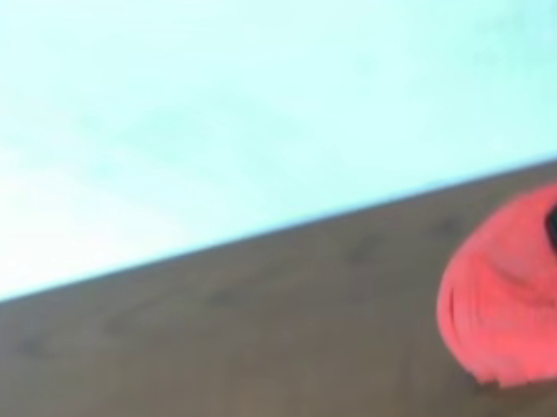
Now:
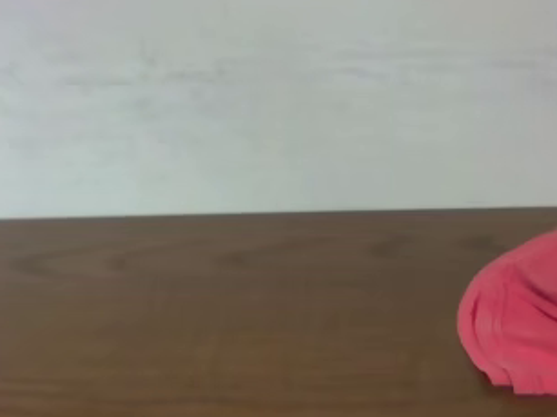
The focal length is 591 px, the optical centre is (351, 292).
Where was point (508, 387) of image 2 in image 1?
[494, 382]
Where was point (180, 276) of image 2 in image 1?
[172, 330]
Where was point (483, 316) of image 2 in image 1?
[460, 311]
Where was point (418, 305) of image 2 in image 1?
[398, 312]
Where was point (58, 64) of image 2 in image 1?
[2, 152]
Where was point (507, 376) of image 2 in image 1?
[490, 371]
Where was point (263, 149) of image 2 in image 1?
[219, 184]
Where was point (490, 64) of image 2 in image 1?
[416, 54]
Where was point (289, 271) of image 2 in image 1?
[272, 301]
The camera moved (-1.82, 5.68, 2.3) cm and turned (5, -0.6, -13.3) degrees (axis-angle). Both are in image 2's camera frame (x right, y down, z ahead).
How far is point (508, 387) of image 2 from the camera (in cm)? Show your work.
Match in image 1: (494, 382)
Lens distortion: small
Corrected for the turn = (494, 382) rotated by (-5, 0.6, 13.3) degrees = (472, 468)
Parallax in y = 468 - 387 = 81 px
Pixels from centre = 468 - 292 = 176 px
Depth = (focal length * move down - pixels from centre * move ahead) / parallax = (591 * 5.68 - 176 * 2.3) / 81 = (3356.88 - 404.8) / 81 = 2952.08 / 81 = 36.4 cm
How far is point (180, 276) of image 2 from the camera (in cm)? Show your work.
Match in image 1: (172, 330)
Lens distortion: small
Corrected for the turn = (172, 330) rotated by (-5, 0.6, 13.3) degrees = (168, 340)
Parallax in y = 340 - 276 = 64 px
Pixels from centre = 340 - 292 = 48 px
Depth = (focal length * move down - pixels from centre * move ahead) / parallax = (591 * 5.68 - 48 * 2.3) / 64 = (3356.88 - 110.4) / 64 = 3246.48 / 64 = 50.7 cm
